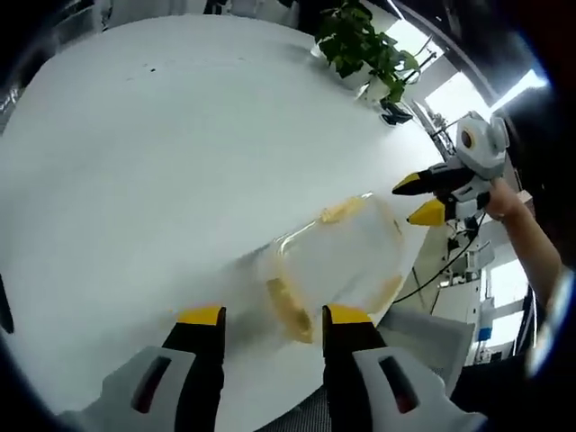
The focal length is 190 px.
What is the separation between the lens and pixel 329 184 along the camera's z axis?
0.295 metres

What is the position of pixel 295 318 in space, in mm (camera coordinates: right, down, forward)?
(10, 75, 130)

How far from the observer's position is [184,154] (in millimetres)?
203

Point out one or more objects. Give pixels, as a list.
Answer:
- potted plant (362,49)

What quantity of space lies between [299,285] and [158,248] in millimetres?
160

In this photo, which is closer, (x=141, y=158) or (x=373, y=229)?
(x=141, y=158)

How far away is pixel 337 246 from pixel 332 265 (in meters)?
0.030

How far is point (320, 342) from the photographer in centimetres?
20.2

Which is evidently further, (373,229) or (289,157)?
(373,229)

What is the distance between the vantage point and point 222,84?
0.270 m

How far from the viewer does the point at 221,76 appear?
277mm

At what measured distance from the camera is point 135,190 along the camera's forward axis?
0.163m

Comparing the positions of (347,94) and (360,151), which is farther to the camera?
(347,94)

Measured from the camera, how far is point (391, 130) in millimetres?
558

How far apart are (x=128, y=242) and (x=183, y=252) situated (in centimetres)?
6.2

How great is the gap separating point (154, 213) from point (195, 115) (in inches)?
6.08

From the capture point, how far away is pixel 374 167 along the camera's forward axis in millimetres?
386

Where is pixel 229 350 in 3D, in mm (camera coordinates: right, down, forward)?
(-54, 135, 156)
